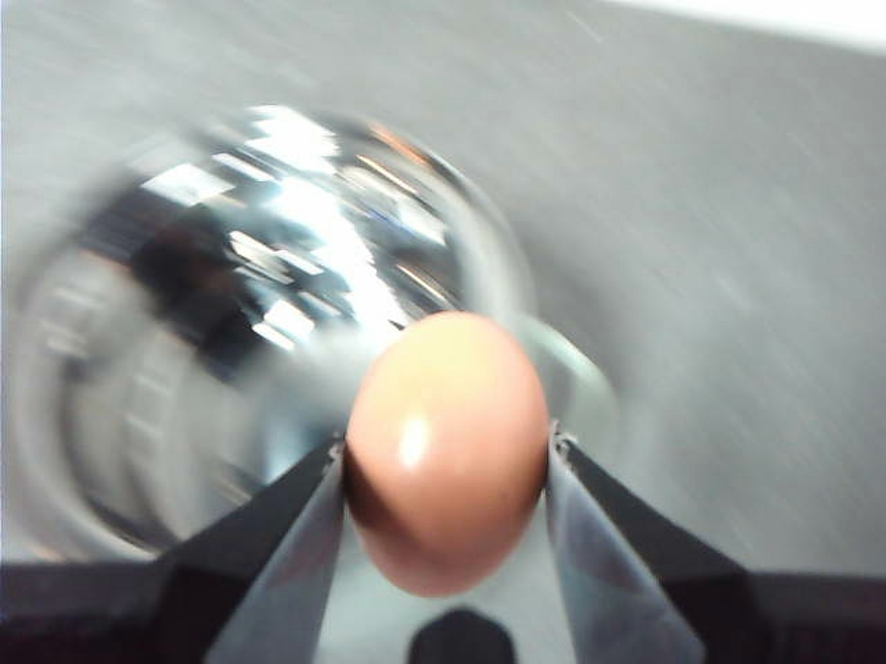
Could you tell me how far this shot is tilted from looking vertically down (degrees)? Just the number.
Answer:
31
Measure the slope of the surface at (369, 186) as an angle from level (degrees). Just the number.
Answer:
66
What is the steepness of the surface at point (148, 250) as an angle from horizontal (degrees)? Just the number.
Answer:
63
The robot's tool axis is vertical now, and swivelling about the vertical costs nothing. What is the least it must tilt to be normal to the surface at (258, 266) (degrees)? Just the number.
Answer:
76
